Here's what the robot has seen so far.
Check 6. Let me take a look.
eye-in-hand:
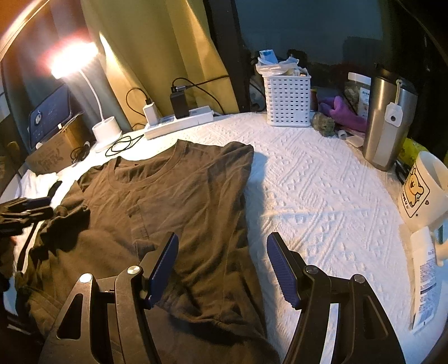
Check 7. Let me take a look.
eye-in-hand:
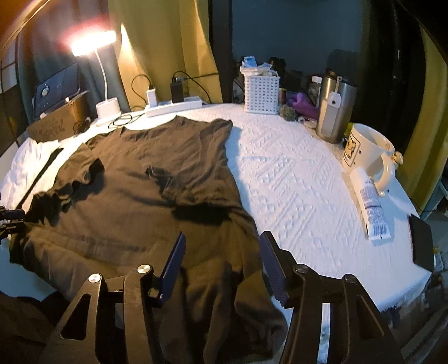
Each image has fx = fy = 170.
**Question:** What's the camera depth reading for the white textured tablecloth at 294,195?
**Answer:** 22.7 cm.

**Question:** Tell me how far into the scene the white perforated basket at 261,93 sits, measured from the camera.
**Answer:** 40.8 cm.

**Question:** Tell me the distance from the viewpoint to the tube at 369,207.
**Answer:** 17.7 cm.

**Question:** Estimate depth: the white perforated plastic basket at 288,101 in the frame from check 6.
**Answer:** 29.5 cm.

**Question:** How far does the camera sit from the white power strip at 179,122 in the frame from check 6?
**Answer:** 40.1 cm.

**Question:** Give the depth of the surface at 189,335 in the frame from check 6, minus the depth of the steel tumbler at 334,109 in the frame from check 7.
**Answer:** -15.5 cm.

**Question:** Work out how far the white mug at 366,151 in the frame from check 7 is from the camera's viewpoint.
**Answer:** 20.5 cm.

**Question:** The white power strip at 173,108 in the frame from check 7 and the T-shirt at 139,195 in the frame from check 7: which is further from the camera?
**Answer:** The white power strip.

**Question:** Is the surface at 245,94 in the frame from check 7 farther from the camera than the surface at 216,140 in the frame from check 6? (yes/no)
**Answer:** Yes.

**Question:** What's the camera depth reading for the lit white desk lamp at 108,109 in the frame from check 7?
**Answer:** 47.9 cm.

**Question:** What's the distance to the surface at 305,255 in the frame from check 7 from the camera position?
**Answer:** 16.6 cm.

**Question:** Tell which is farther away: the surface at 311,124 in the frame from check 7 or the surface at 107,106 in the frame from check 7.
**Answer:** The surface at 107,106 in the frame from check 7.

